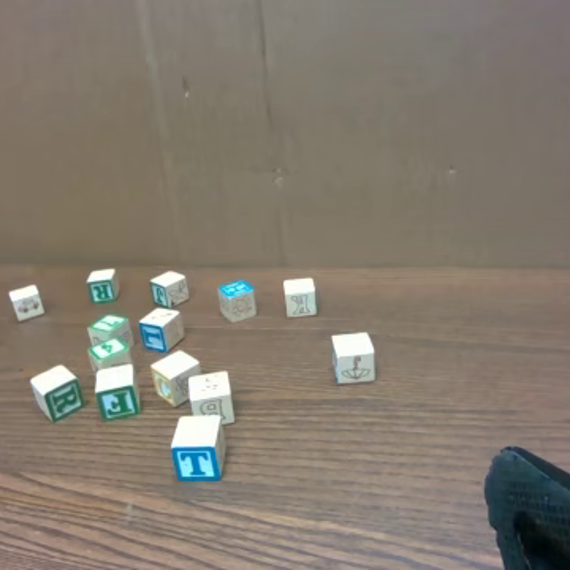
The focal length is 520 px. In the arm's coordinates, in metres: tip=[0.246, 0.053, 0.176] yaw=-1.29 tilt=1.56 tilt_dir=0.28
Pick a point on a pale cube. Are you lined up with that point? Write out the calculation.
Pale cube: at (350, 345)
Where the gripper would land if it went straight down: below the picture
Offset right in the picture ≈ 0.067 m
Offset up in the picture ≈ 0.279 m
Picture right, in the arm's axes = (cos(yaw), sin(yaw)) = (cos(-1.29), sin(-1.29)) = (0.277, -0.961)
Picture up, in the arm's axes = (-sin(yaw), cos(yaw)) = (0.961, 0.277)
Move = offset right * picture right + offset up * picture up = 0.067 * (0.277, -0.961) + 0.279 * (0.961, 0.277) = (0.287, 0.013) m
New position = tip + move = (0.246, 0.053) + (0.287, 0.013) = (0.533, 0.066) m
Distance to move = sqrt(0.287^2 + 0.013^2) = 0.287 m
Lined up (within 0.02 m)? 0.287 >= 0.02, so no
